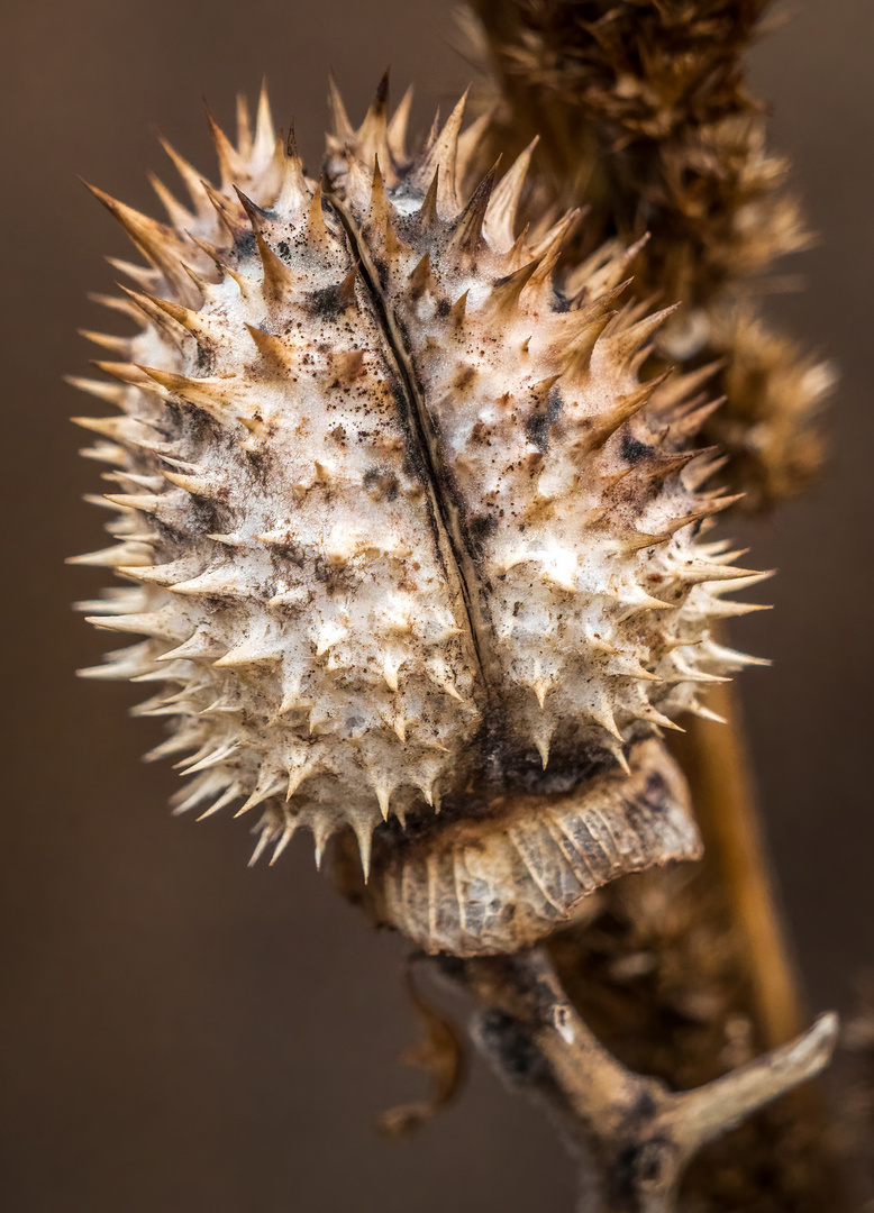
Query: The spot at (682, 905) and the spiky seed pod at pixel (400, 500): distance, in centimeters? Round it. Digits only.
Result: 6
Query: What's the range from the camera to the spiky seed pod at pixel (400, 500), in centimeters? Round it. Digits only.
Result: 9
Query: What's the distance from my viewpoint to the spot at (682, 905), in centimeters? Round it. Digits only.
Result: 13
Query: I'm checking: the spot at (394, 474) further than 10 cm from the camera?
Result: No
